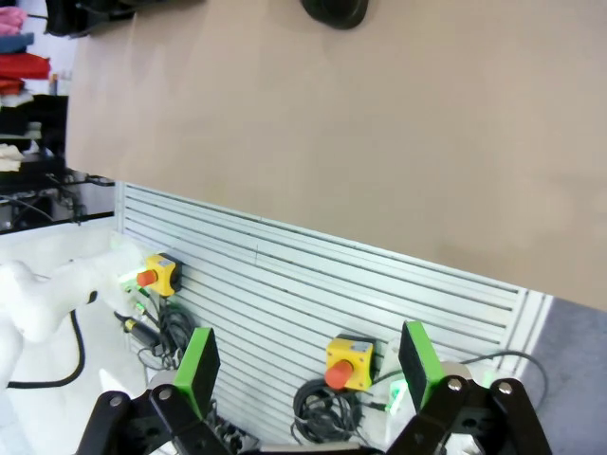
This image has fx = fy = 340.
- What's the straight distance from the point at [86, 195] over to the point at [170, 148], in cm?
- It comes to 263.5 cm.
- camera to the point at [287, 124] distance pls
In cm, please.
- Depth: 43.7 cm.
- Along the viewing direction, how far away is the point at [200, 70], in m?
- About 0.493 m.
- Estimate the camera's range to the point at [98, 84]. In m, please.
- That's 0.651 m.
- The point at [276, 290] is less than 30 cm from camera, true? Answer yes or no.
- no
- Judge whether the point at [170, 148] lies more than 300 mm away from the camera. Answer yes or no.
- yes
